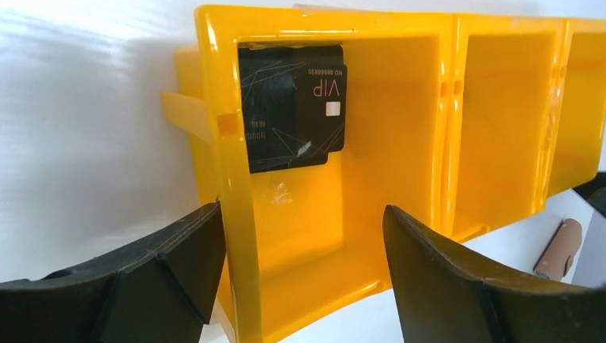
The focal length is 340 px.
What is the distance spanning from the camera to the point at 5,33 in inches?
5.23

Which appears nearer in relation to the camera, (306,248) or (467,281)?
(467,281)

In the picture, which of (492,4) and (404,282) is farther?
(492,4)

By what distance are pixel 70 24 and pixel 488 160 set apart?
26.5cm

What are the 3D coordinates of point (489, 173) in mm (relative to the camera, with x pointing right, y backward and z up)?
(142, -253, -2)

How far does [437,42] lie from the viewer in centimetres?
15.0

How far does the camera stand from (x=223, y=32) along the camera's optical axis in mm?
104

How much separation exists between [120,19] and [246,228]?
0.108 meters

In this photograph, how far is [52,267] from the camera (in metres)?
0.159

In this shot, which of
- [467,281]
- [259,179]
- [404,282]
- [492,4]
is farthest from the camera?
[492,4]

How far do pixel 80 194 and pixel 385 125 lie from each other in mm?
154

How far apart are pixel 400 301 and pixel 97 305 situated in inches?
3.56

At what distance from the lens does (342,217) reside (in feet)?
0.798

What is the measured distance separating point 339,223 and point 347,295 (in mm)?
54

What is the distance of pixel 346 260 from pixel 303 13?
166 mm

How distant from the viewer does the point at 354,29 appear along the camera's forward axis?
4.94 inches

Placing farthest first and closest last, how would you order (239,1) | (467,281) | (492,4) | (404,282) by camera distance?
(492,4) → (239,1) → (404,282) → (467,281)

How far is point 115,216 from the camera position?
169mm

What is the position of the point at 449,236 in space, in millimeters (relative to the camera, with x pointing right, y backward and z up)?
(82, -187, -36)

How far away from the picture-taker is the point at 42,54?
140 millimetres

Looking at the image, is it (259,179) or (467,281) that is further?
(259,179)

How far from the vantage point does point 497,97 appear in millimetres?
234

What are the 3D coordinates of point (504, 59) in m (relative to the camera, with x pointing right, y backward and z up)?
(0.132, -0.219, 0.073)
